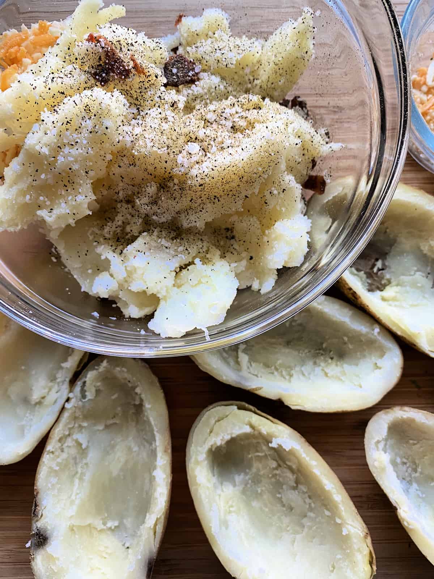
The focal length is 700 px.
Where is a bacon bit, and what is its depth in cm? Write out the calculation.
Pixel: (107, 61)
Edges: (92, 32), (117, 77)
Span in pixels = sqrt((117 - 92)^2 + (77 - 32)^2) = 51 px
Actual span: about 2.2 cm
Depth = focal length * actual span / span in pixels = 700 * 2.2 / 51 = 30.2 cm
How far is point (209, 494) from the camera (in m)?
0.362
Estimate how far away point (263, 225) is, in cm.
31.7
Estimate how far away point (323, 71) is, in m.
0.339
